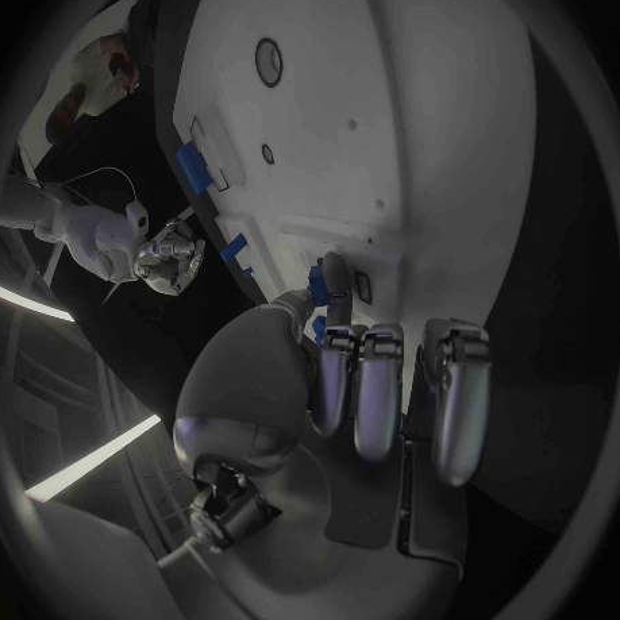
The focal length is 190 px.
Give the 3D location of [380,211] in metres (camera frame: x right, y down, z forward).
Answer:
(0.033, -0.037, 0.078)

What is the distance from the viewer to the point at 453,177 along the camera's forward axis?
5.0 cm

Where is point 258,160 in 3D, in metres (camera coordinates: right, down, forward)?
(-0.038, -0.090, 0.117)

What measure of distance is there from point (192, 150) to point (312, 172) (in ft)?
0.68

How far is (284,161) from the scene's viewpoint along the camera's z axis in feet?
0.33

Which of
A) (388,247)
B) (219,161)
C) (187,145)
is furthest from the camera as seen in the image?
(187,145)

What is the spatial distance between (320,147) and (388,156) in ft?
0.12

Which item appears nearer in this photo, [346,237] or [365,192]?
[365,192]

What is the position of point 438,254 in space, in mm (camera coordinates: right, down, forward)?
(62, -21, 75)

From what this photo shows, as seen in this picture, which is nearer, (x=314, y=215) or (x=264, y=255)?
(x=314, y=215)

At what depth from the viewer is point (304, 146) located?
0.08 meters

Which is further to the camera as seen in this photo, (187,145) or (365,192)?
(187,145)

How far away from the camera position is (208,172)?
0.18 m

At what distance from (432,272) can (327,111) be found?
8.0cm

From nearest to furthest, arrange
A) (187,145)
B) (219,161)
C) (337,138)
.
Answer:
(337,138), (219,161), (187,145)

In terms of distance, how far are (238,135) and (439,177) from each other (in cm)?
15.5

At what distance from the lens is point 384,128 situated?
5.2 cm

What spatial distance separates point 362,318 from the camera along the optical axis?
164 millimetres

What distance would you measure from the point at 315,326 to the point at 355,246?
0.14 meters

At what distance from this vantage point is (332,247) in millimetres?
121

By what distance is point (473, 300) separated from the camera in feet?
0.23

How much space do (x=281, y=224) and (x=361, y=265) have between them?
94mm

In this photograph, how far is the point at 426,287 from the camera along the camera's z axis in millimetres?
91
